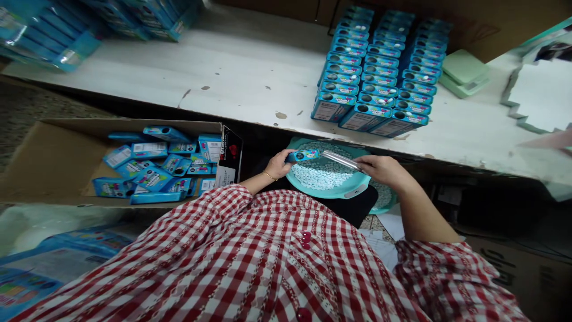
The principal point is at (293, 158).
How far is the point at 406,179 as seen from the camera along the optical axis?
25.1 centimetres

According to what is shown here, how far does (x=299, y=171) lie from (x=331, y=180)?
0.14 m

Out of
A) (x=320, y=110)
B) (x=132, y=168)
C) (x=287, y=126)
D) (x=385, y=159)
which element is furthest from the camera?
(x=132, y=168)

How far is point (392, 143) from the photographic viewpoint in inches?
15.46

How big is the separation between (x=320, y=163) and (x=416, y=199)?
0.36m

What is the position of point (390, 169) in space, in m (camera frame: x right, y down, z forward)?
(0.181, 0.026, 0.260)

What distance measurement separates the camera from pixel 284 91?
0.41 metres

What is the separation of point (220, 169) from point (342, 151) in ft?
1.50

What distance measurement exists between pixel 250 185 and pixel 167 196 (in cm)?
24.7

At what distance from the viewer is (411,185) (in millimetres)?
245

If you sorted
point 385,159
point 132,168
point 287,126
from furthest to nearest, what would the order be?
point 132,168
point 287,126
point 385,159

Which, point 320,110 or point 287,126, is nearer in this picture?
point 320,110

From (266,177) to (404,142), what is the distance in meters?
0.41

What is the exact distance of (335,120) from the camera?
37.8 centimetres

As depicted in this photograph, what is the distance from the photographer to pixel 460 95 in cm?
42.8

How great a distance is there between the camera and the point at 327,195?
1.507 ft

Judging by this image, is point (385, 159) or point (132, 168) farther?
point (132, 168)

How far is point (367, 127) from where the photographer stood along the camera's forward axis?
36.3 cm

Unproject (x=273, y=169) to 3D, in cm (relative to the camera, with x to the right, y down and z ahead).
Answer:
(-5.2, 3.6, 37.0)

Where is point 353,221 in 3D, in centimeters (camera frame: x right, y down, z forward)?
(20.0, 27.3, 46.6)

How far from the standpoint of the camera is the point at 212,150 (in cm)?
44.4

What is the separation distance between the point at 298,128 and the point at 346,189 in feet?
1.06
